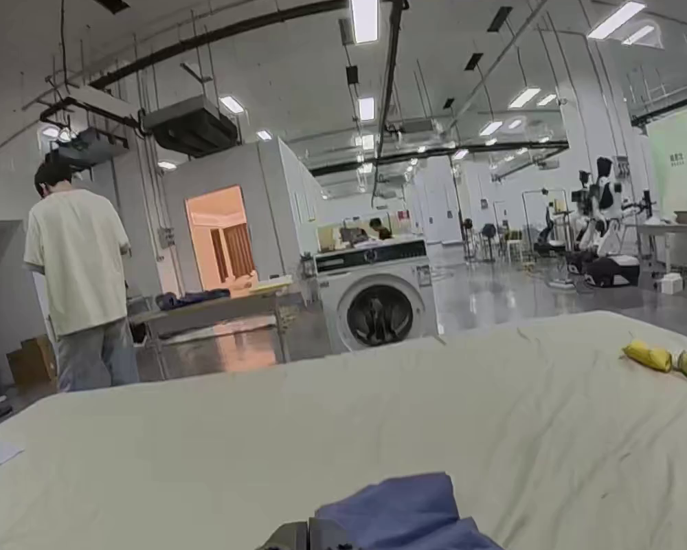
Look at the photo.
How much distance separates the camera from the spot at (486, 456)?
Approx. 0.46 meters
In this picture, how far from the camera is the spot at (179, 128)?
Approx. 5.63 meters
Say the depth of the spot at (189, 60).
Approx. 6.93 meters
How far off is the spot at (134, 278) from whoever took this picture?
Approx. 6.34 meters
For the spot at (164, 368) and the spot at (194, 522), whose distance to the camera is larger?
The spot at (164, 368)
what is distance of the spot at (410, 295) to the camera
Approx. 2.03 meters
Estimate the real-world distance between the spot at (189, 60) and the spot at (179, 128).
Approx. 2.52 meters
